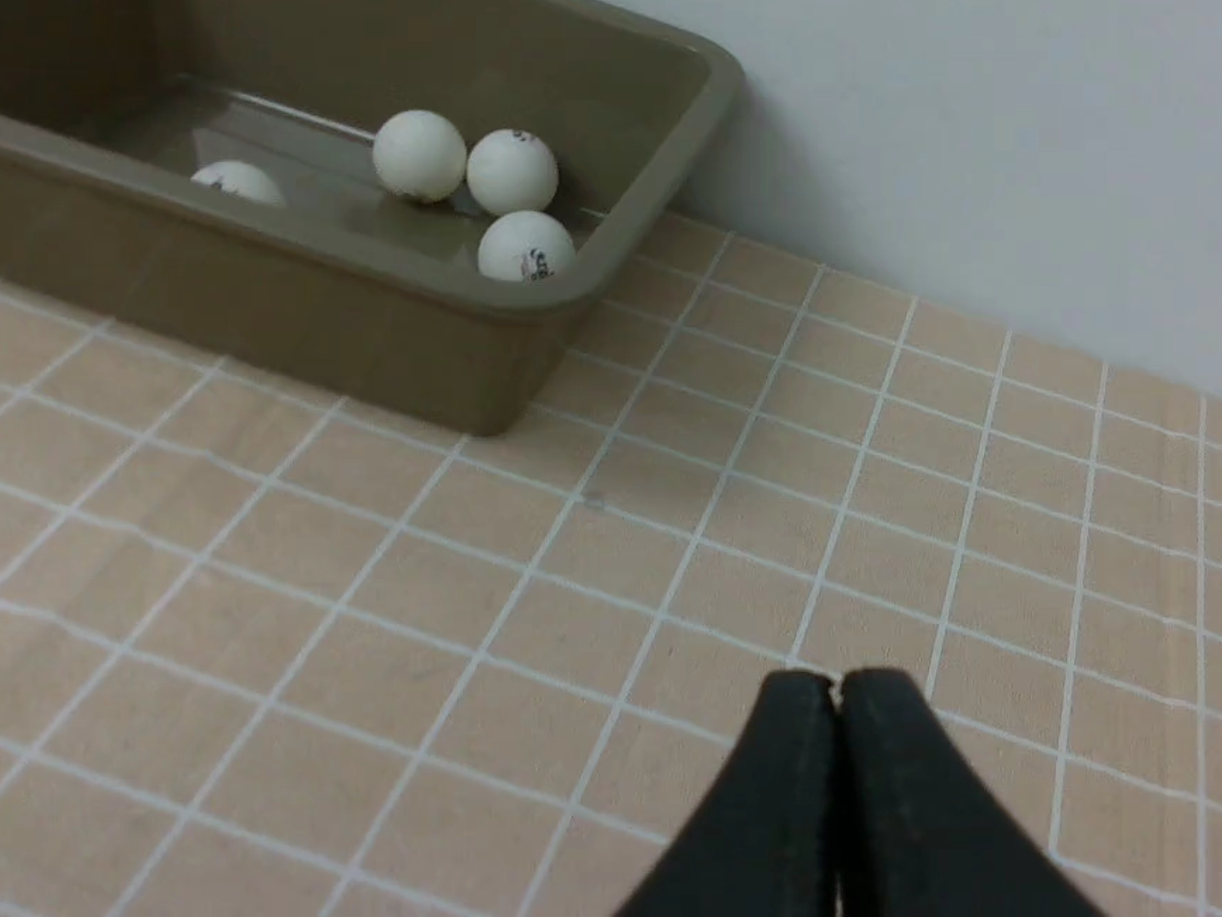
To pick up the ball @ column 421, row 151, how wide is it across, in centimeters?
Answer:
4.0 centimeters
